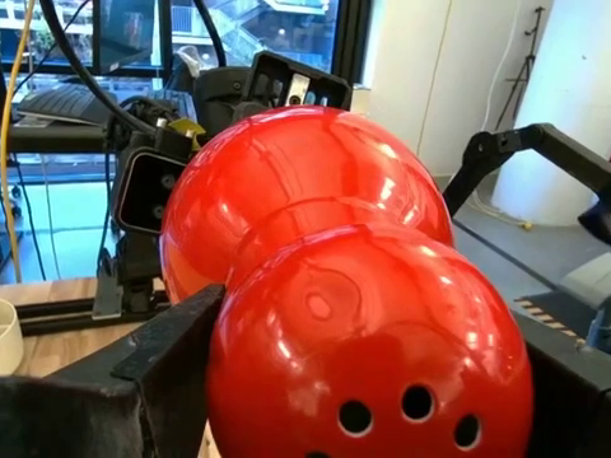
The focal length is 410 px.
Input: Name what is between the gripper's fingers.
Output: a shiny red rounded object with holes
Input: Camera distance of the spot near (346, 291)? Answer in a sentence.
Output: The spot near (346, 291) sits about 70 millimetres away.
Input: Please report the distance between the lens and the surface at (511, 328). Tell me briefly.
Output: Estimated at 72 millimetres.
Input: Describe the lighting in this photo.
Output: bright, with reflections on shiny surfaces
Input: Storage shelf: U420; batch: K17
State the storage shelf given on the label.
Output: The storage shelf is U420.
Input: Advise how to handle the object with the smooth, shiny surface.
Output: grip it firmly but gently so it doesn't slip
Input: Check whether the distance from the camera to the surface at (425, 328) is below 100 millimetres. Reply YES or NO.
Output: YES.
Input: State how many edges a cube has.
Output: A cube has 12 edges.
